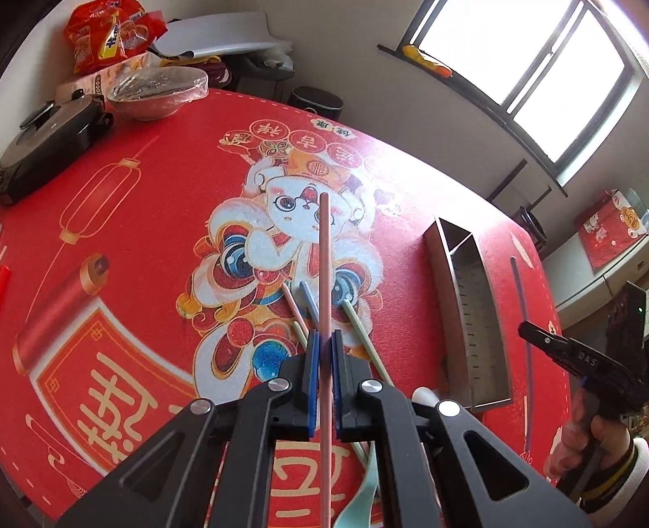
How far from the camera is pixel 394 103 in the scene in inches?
40.20

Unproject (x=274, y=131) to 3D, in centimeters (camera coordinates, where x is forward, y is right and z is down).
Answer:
(40.7, -9.0, -23.9)

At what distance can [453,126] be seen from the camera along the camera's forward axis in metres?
1.05

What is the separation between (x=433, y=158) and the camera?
122.6 cm

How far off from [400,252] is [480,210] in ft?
1.25

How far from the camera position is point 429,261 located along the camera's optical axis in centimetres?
35.4

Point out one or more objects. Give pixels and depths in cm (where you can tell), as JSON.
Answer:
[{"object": "black electric pot", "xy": [51, 137]}, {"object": "wrapped bowl", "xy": [157, 91], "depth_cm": 27.7}, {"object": "pink chopstick", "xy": [324, 253]}, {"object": "red tablecloth", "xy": [161, 212], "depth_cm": 24.5}, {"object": "bin", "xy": [317, 102], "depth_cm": 89.6}]

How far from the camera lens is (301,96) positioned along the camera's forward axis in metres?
0.89

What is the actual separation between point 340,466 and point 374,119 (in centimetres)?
132.6

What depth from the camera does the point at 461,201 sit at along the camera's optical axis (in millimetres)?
523

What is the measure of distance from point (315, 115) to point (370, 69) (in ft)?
2.40

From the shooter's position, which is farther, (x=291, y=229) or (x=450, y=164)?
(x=450, y=164)

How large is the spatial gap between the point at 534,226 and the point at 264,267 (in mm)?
1457

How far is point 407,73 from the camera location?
0.88 m

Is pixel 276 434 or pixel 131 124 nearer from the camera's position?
pixel 276 434

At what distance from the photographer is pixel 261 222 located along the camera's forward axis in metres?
0.29

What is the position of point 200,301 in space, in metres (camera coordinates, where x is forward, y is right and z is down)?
(0.213, -0.114, 0.034)

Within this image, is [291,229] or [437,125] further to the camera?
[437,125]
